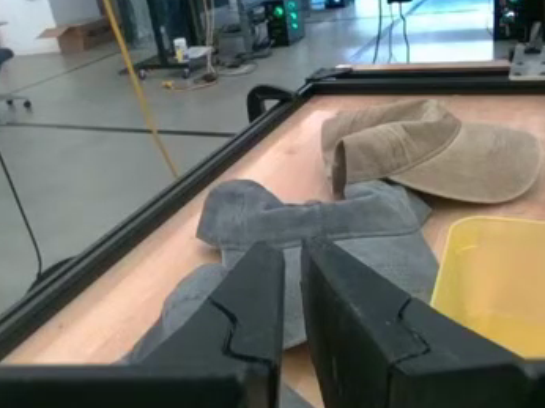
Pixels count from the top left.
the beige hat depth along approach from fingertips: 14 inches
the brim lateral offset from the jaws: right 8 inches
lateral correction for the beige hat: right
